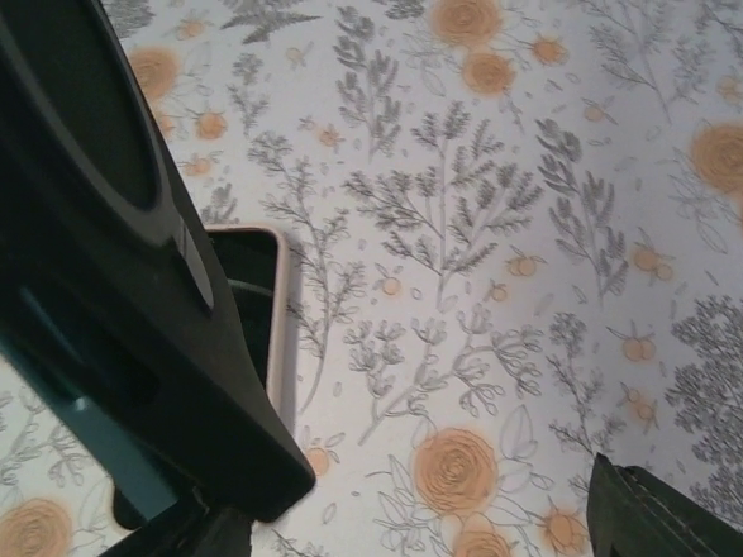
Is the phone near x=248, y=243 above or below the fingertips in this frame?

Above.

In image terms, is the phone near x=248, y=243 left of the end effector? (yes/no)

Yes.

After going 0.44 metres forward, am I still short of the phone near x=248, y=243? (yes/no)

No.

